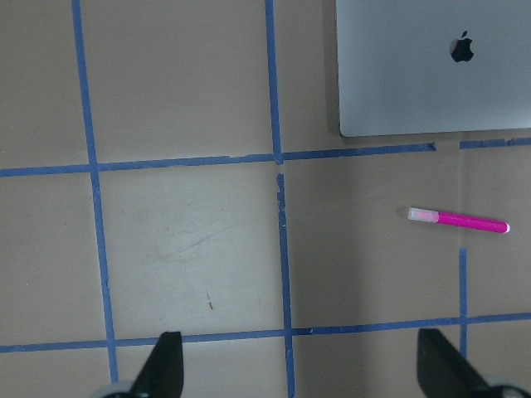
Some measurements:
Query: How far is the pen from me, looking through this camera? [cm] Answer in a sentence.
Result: Measured from the camera, the pen is 49.7 centimetres away.
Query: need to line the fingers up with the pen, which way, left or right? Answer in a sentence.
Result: Compared with the jaws, the pen is off to the right.
